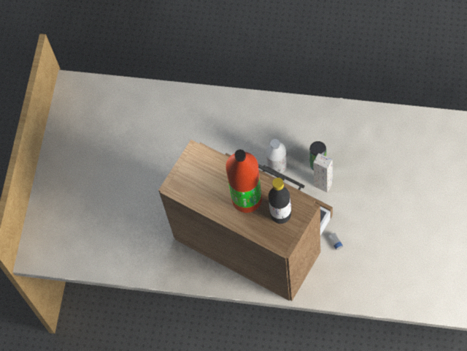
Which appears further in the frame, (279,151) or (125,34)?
(125,34)

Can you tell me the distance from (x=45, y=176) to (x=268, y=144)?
75.4 cm

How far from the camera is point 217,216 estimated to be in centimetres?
352.2

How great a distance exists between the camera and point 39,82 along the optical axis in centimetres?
399.6

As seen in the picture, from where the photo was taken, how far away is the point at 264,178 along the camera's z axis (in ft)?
11.671

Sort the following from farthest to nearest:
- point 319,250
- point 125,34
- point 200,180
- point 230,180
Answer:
point 125,34 → point 319,250 → point 200,180 → point 230,180

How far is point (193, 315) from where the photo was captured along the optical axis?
4.535m

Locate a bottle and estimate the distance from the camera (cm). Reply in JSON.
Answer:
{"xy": [276, 156], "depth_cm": 388.0}

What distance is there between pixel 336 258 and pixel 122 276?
2.236 ft

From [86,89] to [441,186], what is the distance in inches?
48.56

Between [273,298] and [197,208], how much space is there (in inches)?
18.66

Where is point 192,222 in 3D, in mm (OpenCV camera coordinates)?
(-123, 140, 3655)

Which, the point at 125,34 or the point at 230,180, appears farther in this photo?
the point at 125,34

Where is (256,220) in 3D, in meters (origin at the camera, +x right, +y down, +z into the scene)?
(0.066, 0.128, 3.508)

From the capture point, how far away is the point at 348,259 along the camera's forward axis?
386.7 centimetres

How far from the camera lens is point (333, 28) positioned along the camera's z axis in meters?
4.968

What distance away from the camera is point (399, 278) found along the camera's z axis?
3.831 metres

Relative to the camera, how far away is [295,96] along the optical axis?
4.102m
